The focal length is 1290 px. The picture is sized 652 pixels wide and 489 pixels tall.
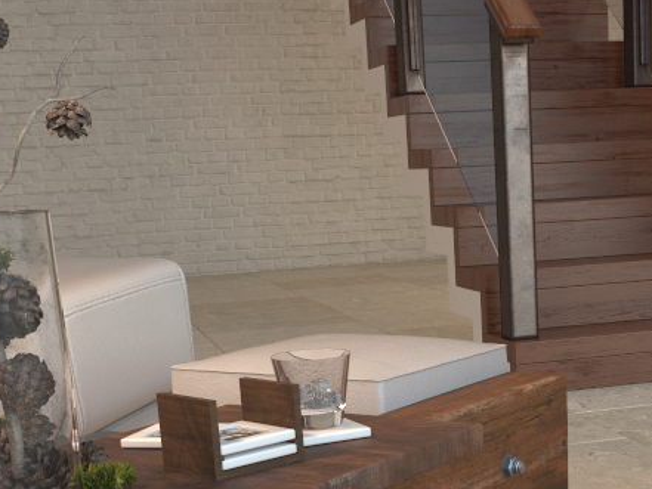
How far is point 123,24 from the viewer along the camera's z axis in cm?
891

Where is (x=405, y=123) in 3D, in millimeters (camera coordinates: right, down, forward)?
(290, -423, 4734)

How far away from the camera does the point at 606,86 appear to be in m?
5.10

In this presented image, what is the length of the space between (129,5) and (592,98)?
4753 mm

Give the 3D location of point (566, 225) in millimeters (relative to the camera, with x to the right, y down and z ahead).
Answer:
(799, -66, 4297)

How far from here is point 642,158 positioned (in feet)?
15.1

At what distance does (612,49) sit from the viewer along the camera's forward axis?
5.10 meters

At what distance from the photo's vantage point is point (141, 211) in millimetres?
8978

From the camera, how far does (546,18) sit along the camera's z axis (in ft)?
17.4

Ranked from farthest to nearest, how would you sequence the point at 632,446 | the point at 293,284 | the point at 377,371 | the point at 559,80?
1. the point at 293,284
2. the point at 559,80
3. the point at 632,446
4. the point at 377,371

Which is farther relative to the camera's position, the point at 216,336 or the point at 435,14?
the point at 216,336

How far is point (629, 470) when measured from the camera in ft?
9.09

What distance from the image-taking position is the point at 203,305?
702 centimetres

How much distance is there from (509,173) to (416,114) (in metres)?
0.97

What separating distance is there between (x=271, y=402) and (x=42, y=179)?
7.67m

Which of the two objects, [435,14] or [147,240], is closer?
[435,14]

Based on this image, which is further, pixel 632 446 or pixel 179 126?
pixel 179 126

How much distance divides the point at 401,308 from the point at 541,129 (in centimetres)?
174

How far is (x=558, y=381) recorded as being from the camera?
1.96 m

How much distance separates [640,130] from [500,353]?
3048 millimetres

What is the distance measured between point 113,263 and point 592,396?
62.7 inches

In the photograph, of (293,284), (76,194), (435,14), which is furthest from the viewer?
(76,194)

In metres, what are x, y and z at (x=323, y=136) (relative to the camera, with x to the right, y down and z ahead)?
(-0.01, -0.72, 9.21)
